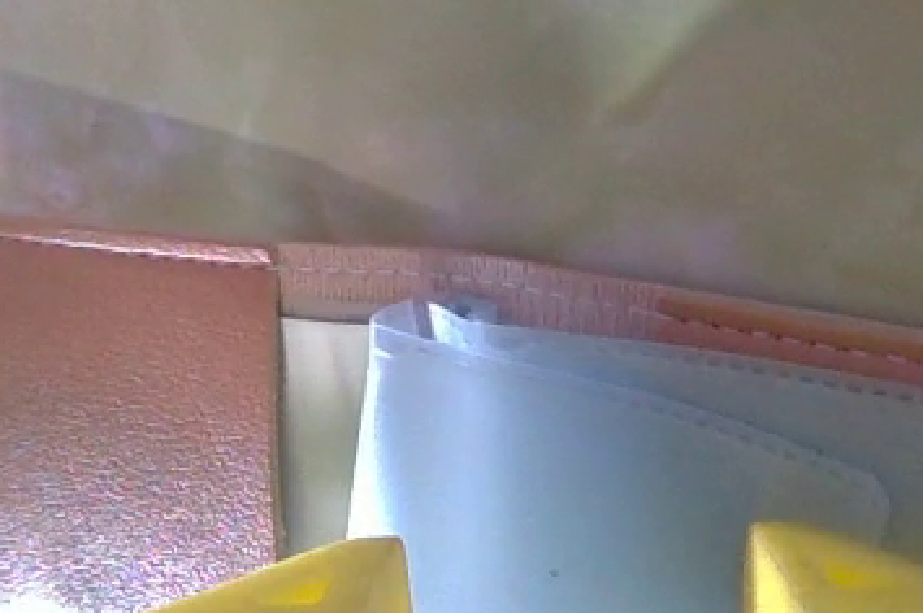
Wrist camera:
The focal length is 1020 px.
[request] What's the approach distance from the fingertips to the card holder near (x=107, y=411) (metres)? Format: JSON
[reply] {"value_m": 0.039}
